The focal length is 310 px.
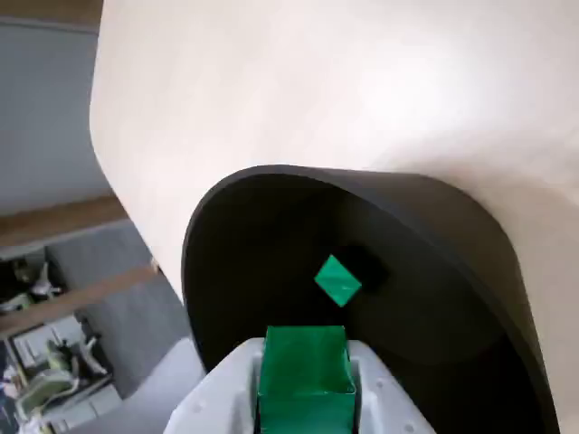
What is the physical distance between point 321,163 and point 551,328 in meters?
0.14

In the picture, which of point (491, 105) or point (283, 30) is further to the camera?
point (283, 30)

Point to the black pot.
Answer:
[433, 244]

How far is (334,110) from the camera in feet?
0.60

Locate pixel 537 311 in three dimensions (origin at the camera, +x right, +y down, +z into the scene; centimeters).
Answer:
(12.8, 3.5, 14.7)

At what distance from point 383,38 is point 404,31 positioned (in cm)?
1.0

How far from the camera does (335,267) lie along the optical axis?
0.19 metres

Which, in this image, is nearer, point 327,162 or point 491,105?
point 491,105

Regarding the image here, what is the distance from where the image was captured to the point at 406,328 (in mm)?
190

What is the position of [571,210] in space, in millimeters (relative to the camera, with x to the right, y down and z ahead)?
(129, -11, 129)

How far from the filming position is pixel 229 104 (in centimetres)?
23.2

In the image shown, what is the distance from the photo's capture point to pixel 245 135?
22.9 cm

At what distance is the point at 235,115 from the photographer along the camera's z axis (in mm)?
230

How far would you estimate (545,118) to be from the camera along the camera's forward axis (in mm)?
128

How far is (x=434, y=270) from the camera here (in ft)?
0.56

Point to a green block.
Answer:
(302, 372)

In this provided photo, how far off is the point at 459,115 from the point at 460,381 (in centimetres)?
13.3

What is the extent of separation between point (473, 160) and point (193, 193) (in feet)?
0.70
